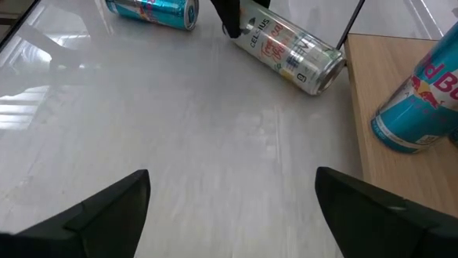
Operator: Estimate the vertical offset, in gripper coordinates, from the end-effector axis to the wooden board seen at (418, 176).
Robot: Move 4.8 cm down.
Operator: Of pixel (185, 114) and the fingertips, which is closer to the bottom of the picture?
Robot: The fingertips are nearer the bottom of the picture than pixel (185, 114).
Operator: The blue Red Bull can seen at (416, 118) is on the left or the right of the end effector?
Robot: Right, I think.
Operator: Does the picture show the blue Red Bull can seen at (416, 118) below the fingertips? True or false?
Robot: False.
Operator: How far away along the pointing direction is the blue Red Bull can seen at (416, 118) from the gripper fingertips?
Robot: 9.0 cm along the approach axis.
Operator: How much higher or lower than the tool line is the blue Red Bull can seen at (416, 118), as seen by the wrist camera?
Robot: Estimate: 0.4 cm up.
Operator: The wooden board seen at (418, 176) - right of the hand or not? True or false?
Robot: true
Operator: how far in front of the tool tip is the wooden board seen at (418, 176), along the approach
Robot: Roughly 9.3 cm ahead of the tips.
